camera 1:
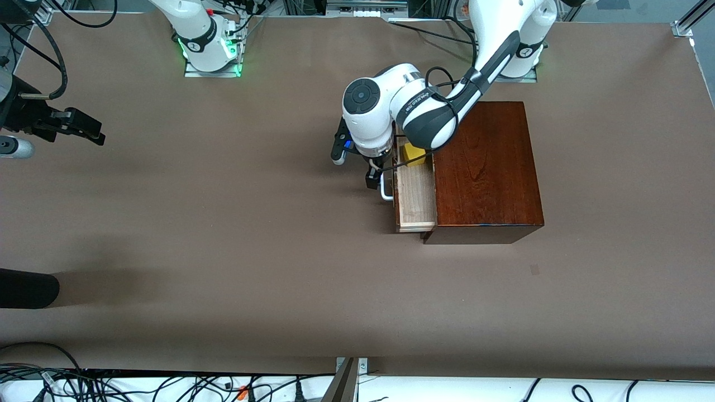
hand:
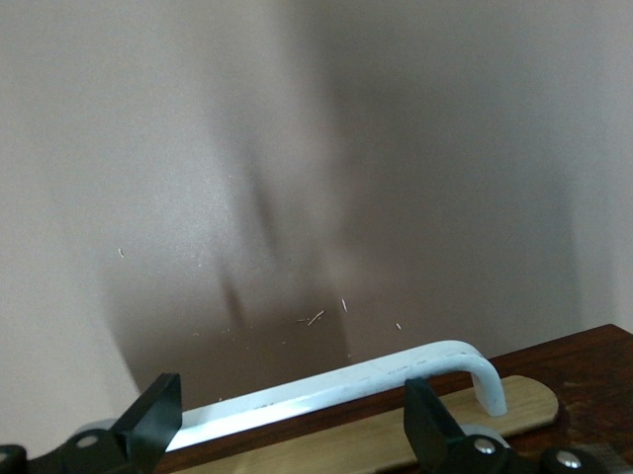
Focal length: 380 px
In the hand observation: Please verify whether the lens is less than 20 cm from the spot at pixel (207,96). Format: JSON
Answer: {"value": false}
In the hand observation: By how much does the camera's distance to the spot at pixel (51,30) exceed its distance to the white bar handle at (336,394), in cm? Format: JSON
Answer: {"value_cm": 8}
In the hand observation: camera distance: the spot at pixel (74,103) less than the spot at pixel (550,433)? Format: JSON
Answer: {"value": false}
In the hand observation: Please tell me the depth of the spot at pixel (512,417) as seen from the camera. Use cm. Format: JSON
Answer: {"value_cm": 17}
